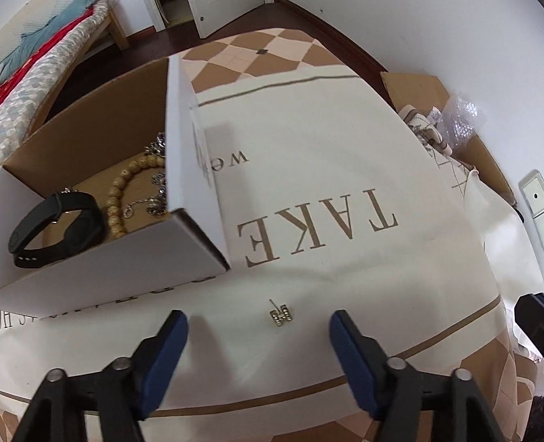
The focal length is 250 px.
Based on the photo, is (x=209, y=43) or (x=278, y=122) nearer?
(x=278, y=122)

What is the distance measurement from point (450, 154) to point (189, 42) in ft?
4.81

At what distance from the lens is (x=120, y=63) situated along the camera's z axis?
47.21 inches

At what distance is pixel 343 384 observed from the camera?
106 mm

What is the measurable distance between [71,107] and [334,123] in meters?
0.19

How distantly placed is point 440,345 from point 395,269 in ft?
0.18

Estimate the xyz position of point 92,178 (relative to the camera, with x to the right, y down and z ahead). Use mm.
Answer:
(-155, -42, 174)

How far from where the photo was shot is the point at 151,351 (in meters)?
0.07

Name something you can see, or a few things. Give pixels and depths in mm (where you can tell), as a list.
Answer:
- wooden bead bracelet [118, 193]
- bed [53, 65]
- small rhinestone earring [281, 315]: 123 mm
- black band [53, 231]

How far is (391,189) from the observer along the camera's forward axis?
0.497 ft

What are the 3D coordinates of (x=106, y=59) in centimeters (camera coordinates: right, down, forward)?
(-123.2, -130.1, 130.2)

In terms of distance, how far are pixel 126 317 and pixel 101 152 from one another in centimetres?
13.0

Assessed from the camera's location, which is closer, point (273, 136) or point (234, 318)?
point (234, 318)

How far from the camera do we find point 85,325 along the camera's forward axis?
0.12m

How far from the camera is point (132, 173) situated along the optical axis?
0.17 meters

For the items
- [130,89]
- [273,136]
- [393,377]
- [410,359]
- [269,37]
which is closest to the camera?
[393,377]

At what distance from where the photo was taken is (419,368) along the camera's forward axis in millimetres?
104

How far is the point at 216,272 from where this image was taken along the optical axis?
0.425 feet
